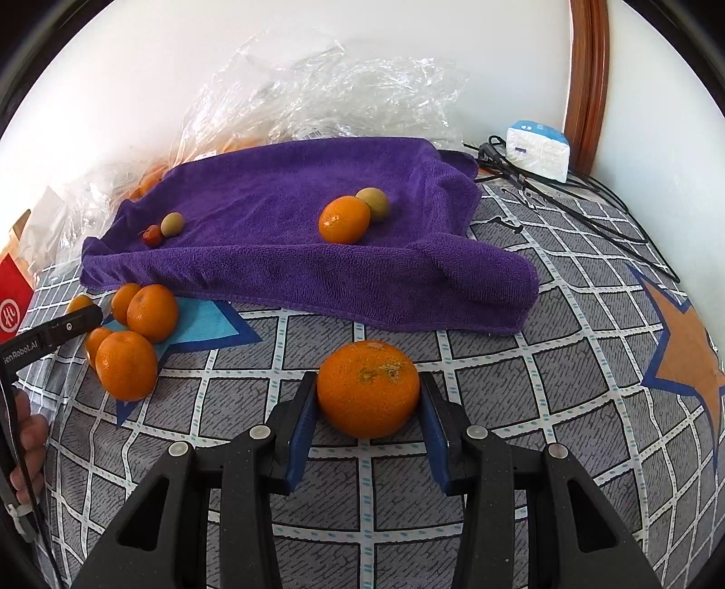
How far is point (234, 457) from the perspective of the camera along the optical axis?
0.202 ft

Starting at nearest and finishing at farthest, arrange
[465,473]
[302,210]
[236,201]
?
[465,473] < [302,210] < [236,201]

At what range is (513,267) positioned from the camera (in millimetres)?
118

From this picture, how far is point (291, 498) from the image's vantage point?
91 mm

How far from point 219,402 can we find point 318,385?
0.060 m

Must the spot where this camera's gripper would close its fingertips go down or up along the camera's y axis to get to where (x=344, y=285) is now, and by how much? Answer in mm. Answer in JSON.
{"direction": "up", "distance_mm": 48}

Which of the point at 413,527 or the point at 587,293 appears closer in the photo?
the point at 413,527

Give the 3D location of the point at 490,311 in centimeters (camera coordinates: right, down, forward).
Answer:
(6.1, 0.2, 13.1)

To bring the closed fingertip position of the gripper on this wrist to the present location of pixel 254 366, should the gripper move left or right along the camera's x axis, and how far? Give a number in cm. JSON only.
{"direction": "left", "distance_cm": 6.0}

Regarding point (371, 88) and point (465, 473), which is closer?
point (465, 473)

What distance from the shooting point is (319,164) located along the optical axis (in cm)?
27.6

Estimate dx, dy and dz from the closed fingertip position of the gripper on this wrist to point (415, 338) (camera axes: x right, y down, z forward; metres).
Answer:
(0.023, -0.021, 0.011)

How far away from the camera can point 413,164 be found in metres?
0.248

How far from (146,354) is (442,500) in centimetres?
16.1

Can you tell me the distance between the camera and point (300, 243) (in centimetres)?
19.2

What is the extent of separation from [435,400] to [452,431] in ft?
0.056

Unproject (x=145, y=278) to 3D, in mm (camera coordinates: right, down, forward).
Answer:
(-167, -23, 160)

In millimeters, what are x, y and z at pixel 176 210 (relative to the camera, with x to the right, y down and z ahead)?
(-227, -116, 259)

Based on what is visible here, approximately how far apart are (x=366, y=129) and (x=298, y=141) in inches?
3.41

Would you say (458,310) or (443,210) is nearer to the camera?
(458,310)

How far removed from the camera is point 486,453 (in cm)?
6.4

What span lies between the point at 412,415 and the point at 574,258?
0.582 feet

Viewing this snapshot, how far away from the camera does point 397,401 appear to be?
9.6cm

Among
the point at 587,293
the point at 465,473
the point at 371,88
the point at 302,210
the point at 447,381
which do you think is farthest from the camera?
the point at 371,88

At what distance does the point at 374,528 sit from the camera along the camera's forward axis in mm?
83

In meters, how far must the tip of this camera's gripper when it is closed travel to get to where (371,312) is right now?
0.037

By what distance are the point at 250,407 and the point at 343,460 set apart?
5.1cm
